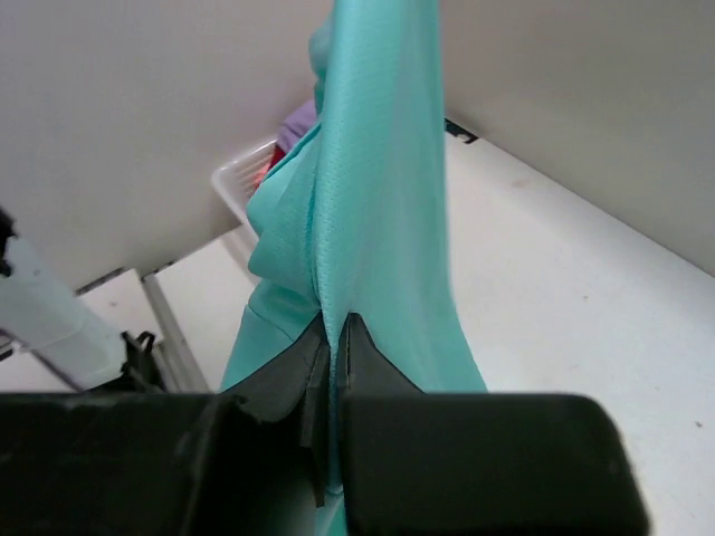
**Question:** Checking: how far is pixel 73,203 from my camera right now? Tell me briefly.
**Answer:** The depth is 68.7 cm.

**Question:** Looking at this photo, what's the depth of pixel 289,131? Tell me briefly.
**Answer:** Roughly 80.1 cm from the viewpoint.

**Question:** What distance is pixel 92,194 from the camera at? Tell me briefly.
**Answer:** I'd estimate 69.5 cm.

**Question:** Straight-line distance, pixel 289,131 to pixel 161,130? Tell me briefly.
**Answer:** ~22.0 cm

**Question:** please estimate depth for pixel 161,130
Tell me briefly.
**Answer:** Maybe 69.6 cm.

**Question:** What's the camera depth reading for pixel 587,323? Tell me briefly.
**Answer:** Its depth is about 63.1 cm.

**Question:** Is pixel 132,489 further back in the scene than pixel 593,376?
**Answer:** Nope

